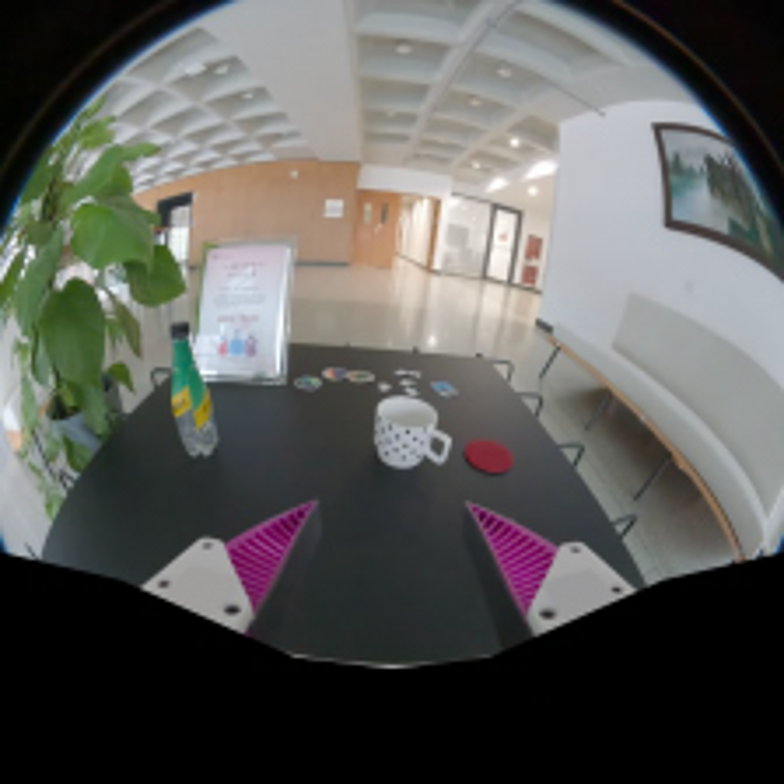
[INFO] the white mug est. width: 3.8 inches
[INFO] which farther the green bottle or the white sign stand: the white sign stand
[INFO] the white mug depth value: 16.7 inches
